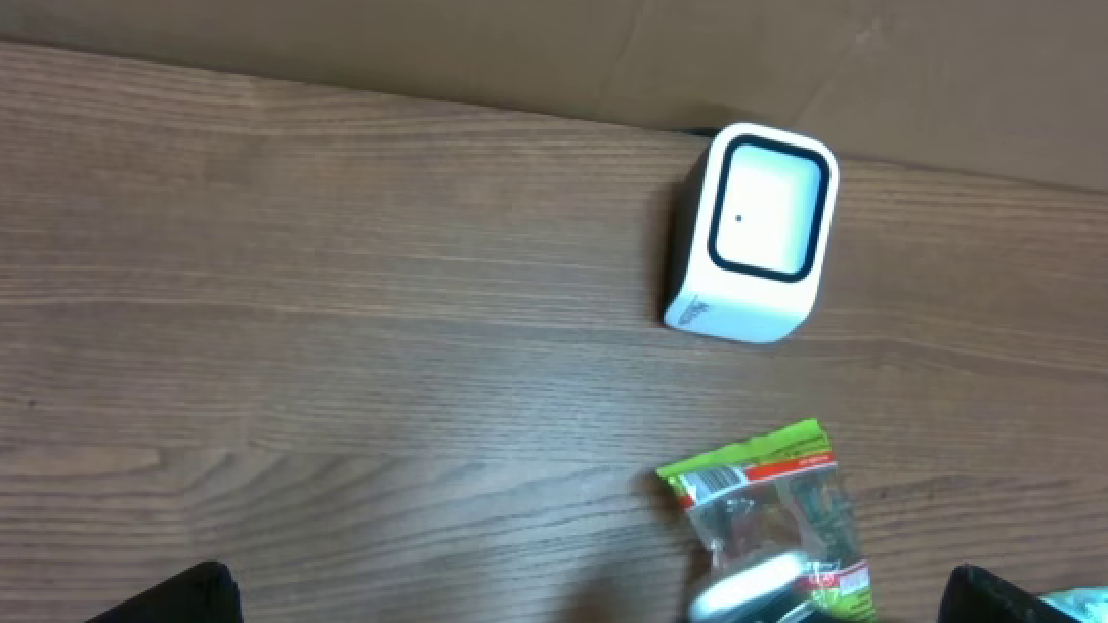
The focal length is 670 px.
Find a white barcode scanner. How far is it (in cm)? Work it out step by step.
Location: (752, 222)
Endpoints: (729, 339), (771, 128)
Size in the image = √((771 − 729)² + (339 − 128)²) = 215 px
Physical size ≈ 13.9 cm
Depth = focal length × physical size ÷ size in the image = 670 × 13.9 ÷ 215 = 43.3 cm
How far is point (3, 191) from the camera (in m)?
0.397
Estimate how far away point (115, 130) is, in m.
0.419
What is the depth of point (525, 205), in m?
0.466
